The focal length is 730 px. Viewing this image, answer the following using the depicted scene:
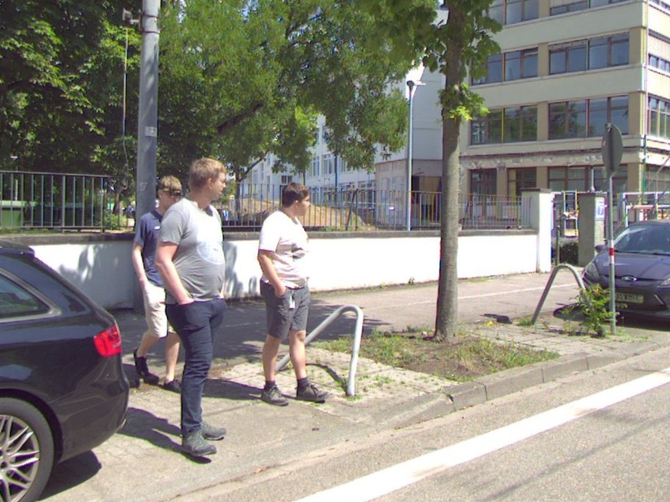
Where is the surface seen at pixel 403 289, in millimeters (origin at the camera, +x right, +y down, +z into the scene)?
(1129, 637, 12968)

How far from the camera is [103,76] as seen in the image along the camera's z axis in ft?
56.9

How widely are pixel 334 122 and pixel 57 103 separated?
31.1ft

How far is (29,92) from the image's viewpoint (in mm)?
18215

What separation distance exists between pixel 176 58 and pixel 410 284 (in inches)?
305

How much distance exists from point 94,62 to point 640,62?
1524 inches

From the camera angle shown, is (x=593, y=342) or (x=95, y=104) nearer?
(x=593, y=342)

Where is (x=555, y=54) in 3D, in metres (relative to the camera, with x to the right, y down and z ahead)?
(14.71, -12.89, 51.39)

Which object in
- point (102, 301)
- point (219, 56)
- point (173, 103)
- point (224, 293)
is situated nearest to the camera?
point (102, 301)

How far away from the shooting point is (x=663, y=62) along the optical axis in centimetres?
4897

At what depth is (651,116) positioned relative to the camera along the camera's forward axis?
46745 millimetres

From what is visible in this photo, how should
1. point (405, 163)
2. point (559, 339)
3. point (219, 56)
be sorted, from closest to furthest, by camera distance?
point (559, 339) < point (219, 56) < point (405, 163)

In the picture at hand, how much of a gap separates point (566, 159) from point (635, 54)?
7.21 metres

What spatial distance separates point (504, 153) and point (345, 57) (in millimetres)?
34983

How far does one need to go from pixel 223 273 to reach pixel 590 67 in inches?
1888

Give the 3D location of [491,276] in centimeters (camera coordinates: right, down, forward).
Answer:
(317, 49, 1580)

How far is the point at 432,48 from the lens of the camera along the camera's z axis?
8.11 meters

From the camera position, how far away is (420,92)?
66.7 metres

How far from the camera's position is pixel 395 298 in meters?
11.7

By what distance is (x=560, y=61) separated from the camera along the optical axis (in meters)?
51.9

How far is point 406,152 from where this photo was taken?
218ft

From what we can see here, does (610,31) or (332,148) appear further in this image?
(610,31)

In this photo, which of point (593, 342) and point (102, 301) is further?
point (593, 342)
